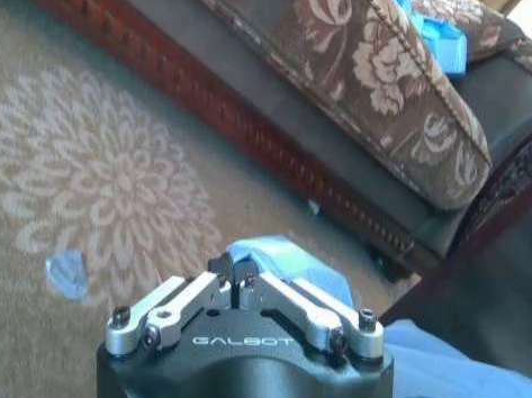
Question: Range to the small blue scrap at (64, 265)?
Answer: 0.479m.

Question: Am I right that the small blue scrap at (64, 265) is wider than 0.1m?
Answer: No.

